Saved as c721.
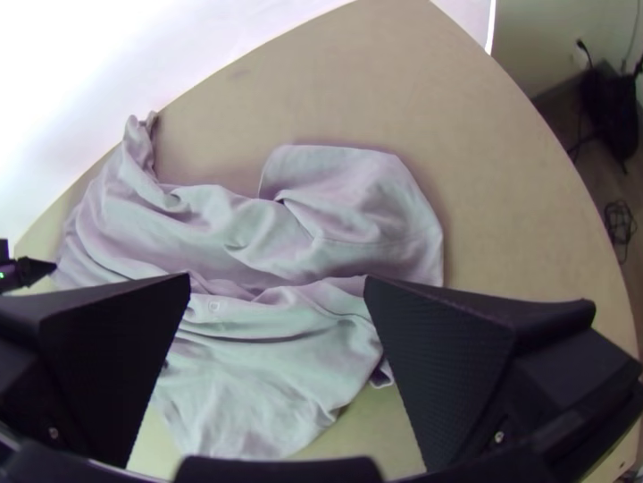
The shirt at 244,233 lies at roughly 30.4 centimeters from the camera.
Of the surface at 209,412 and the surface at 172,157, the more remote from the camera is the surface at 172,157.
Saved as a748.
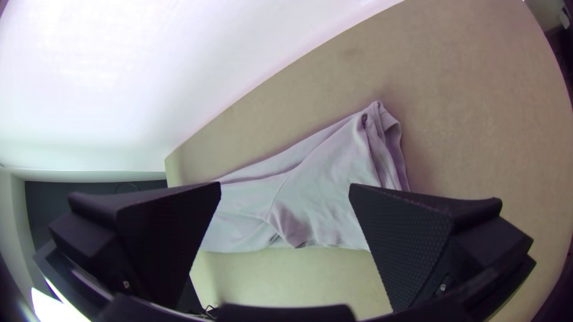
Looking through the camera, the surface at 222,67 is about 34.5 centimeters away.
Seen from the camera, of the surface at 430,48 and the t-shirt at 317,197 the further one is the t-shirt at 317,197.
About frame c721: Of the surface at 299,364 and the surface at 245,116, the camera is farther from the surface at 245,116.
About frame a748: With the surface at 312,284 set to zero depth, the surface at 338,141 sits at -4.1 centimeters.
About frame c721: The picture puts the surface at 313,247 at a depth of 25.8 centimeters.
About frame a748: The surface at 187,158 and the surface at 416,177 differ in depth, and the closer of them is the surface at 416,177.
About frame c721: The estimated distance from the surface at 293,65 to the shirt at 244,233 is 24.1 centimeters.
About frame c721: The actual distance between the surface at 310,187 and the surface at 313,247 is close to 8.2 centimeters.
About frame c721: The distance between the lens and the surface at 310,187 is 31.4 centimeters.
